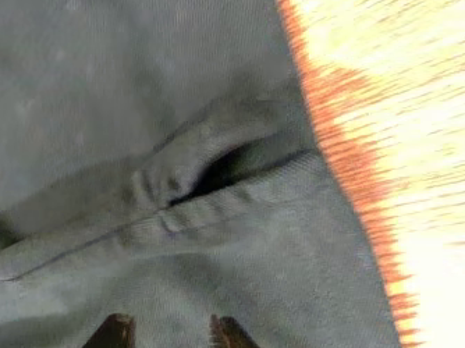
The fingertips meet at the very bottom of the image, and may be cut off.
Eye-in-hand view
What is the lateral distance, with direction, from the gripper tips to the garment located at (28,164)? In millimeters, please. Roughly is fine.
Something like 57 millimeters to the left.

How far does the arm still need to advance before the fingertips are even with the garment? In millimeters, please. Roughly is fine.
Roughly 93 millimeters ahead of the tips.

